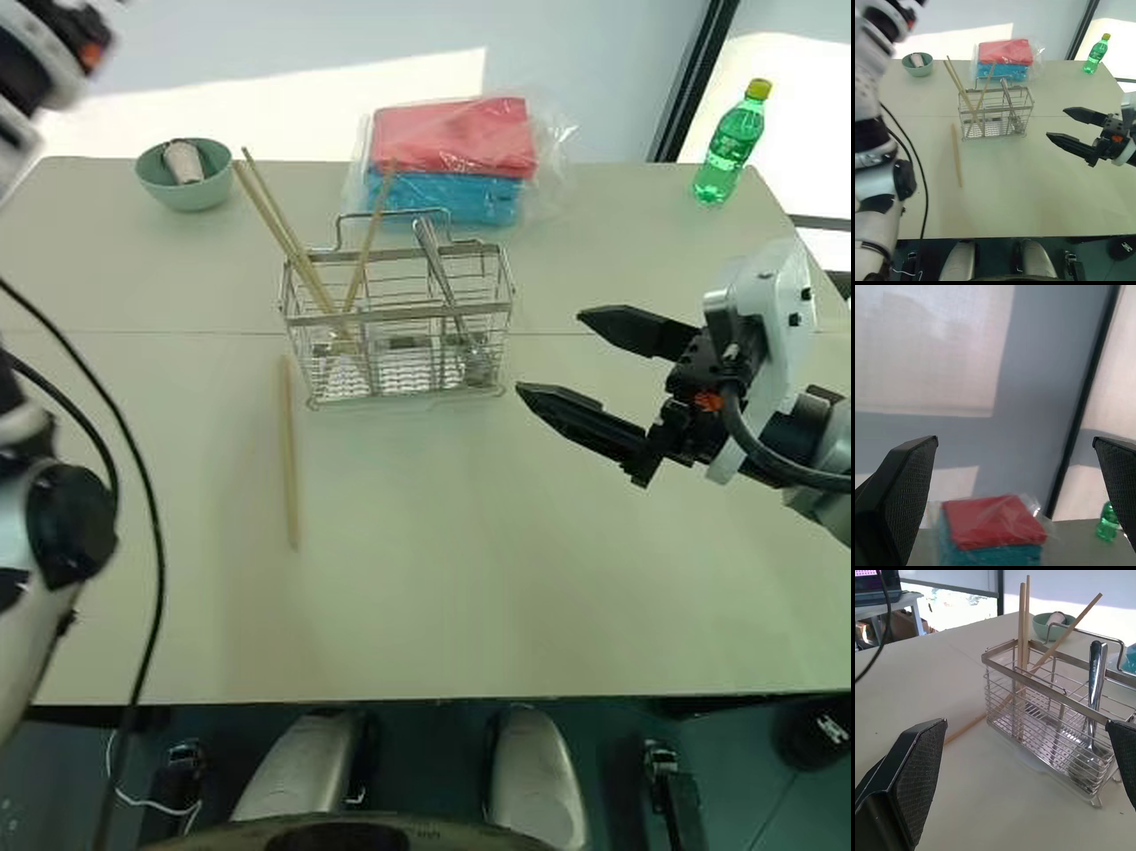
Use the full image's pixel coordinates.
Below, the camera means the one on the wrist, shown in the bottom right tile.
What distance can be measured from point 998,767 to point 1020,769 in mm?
32

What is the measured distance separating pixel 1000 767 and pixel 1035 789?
0.058 m

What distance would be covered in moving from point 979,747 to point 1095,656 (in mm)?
213

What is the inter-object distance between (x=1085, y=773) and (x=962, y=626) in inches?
26.28

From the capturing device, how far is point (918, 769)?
7.1 cm

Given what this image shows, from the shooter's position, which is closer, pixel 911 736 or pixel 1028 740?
pixel 911 736

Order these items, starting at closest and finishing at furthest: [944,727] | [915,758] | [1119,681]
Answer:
[915,758]
[944,727]
[1119,681]

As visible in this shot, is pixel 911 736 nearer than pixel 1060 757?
Yes

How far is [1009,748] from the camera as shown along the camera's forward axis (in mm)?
369

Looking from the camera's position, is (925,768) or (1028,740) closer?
(925,768)

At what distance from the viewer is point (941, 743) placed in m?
0.096

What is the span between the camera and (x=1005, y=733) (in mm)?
383

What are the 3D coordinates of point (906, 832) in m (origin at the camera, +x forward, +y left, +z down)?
(0.063, 0.025, 0.034)

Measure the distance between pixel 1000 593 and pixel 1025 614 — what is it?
1.030 metres

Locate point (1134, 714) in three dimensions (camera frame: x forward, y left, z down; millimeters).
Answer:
(213, -127, 4)

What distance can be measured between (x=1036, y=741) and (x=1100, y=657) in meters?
0.154

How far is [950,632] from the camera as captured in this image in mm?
769

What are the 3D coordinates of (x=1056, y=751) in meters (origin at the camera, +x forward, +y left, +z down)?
(0.309, -0.081, 0.055)

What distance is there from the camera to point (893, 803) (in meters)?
0.058

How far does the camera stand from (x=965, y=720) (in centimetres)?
42.3

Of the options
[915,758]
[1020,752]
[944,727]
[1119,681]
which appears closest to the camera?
[915,758]

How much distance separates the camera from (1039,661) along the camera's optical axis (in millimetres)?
314

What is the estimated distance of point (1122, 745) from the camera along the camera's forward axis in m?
0.091
